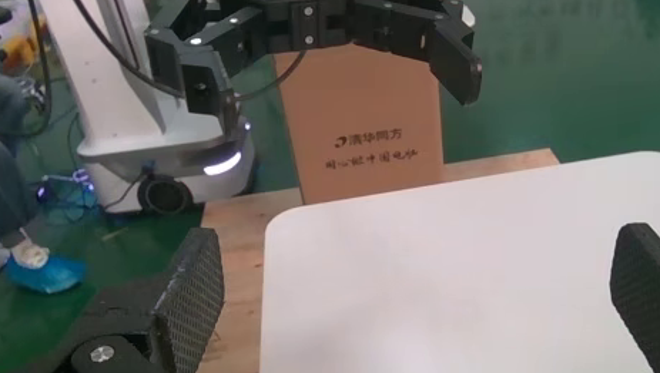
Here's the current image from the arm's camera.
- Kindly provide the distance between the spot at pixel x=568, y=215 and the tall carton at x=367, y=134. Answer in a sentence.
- I'd say 1020 mm.
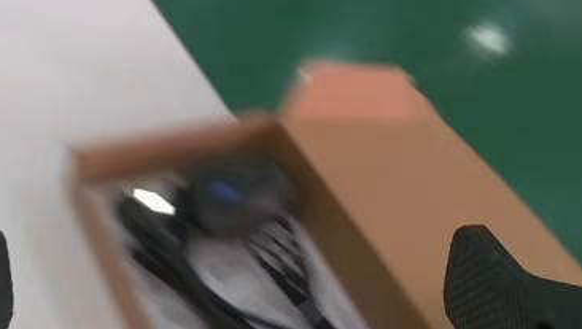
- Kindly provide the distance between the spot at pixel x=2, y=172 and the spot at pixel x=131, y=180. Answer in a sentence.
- I'd say 104 mm.
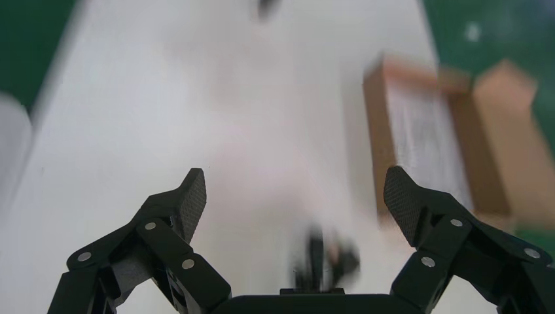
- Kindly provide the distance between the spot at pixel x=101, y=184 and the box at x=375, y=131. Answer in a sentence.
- I'd say 347 mm.
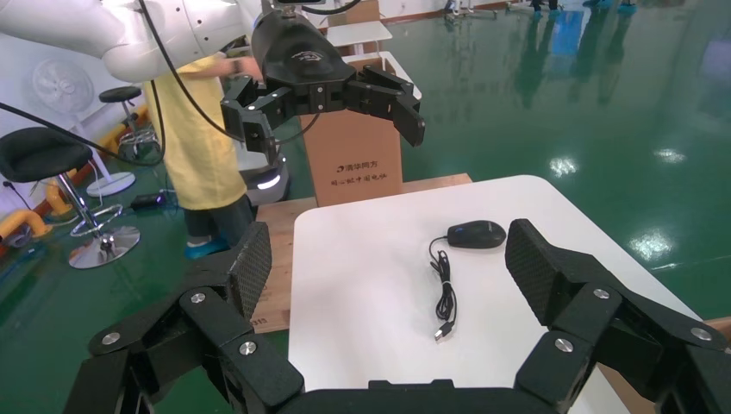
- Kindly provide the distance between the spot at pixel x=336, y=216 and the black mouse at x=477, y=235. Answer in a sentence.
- I'd say 308 mm.
